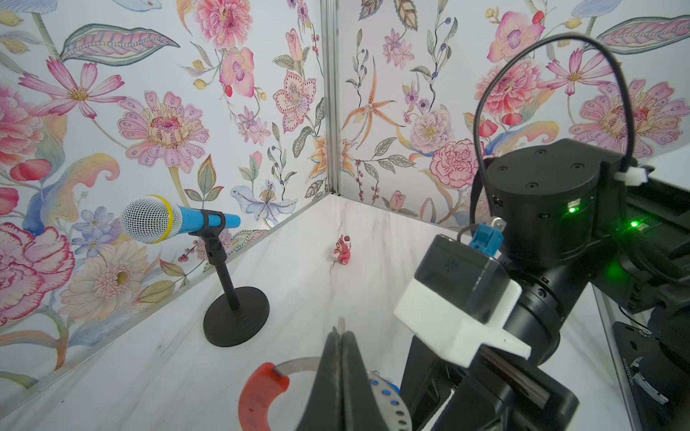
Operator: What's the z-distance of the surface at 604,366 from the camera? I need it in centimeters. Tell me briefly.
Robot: The camera sees the surface at 604,366 at a depth of 36.8 cm.
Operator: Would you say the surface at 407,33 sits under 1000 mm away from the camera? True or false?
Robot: True
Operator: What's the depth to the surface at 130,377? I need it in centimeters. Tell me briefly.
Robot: Looking through the camera, the surface at 130,377 is about 37.0 cm away.
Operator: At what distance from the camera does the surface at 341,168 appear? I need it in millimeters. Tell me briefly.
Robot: From the viewpoint of this photo, the surface at 341,168 is 909 mm away.
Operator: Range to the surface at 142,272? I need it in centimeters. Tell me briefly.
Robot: The surface at 142,272 lies at roughly 48.2 cm from the camera.
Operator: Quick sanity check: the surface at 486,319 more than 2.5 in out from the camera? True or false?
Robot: True
